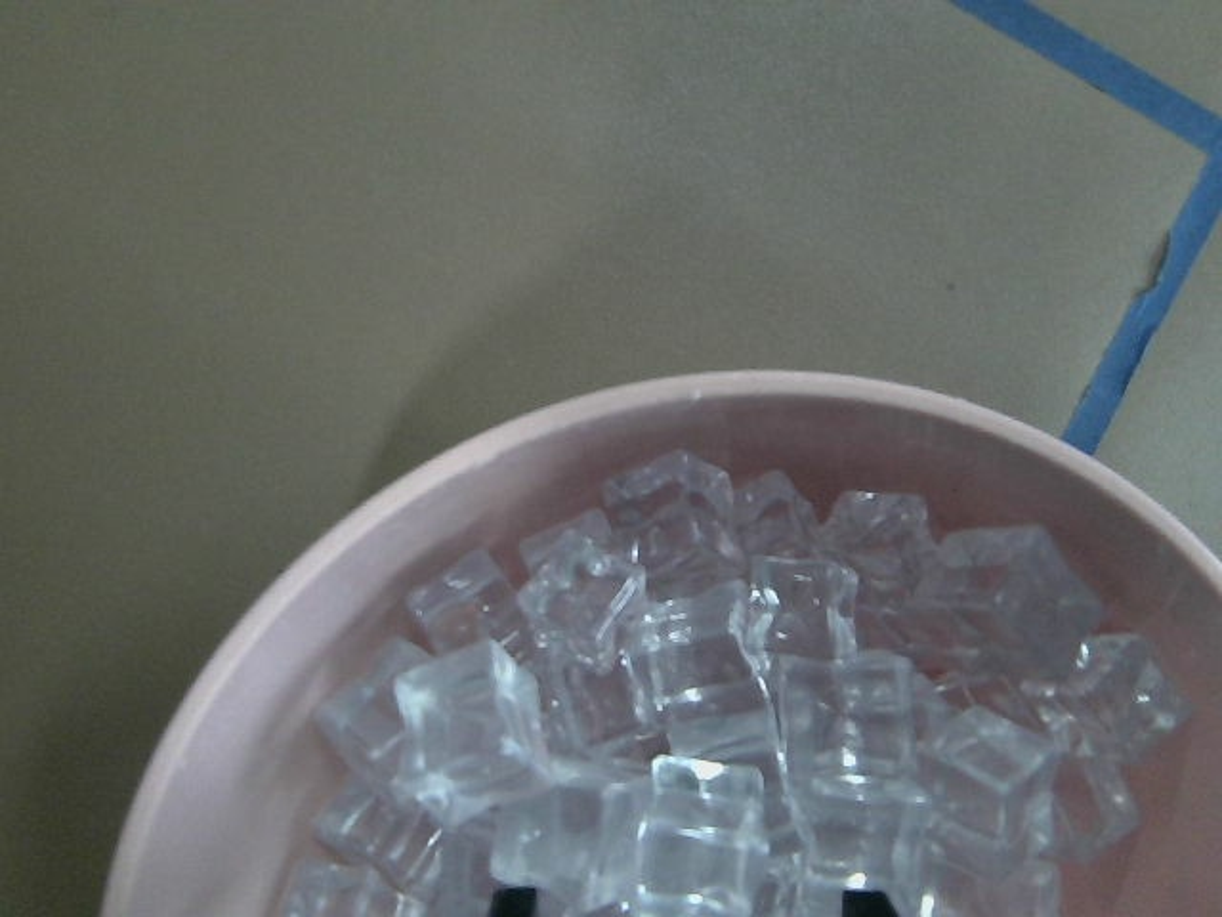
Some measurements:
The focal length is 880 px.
**Question:** the depth at the pink bowl? Tell me briefly.
**Answer:** 15.6 centimeters from the camera.

**Question:** Guess how far the ice near (468, 705) is from the lens. Tell me briefly.
**Answer:** Maybe 16.0 centimeters.

**Question:** Does a 1 centimeter opening suffice to grasp the ice near (468, 705) across its width?
**Answer:** no

